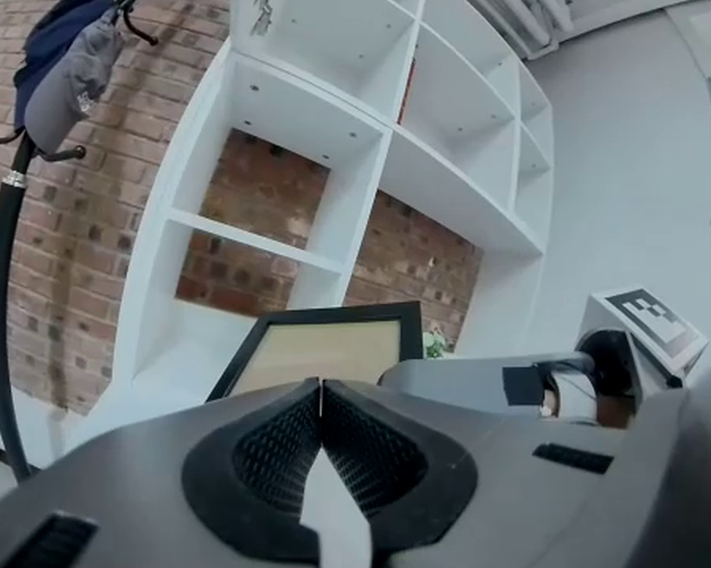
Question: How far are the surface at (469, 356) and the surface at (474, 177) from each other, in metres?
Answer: approx. 0.646 metres

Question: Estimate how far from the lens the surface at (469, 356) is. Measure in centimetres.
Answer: approx. 89.6 centimetres

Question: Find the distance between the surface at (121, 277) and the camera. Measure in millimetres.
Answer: approx. 422 millimetres

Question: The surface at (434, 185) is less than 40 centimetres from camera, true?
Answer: no

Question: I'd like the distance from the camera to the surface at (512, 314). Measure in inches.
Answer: approx. 31.2 inches

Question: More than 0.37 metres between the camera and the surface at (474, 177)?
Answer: yes

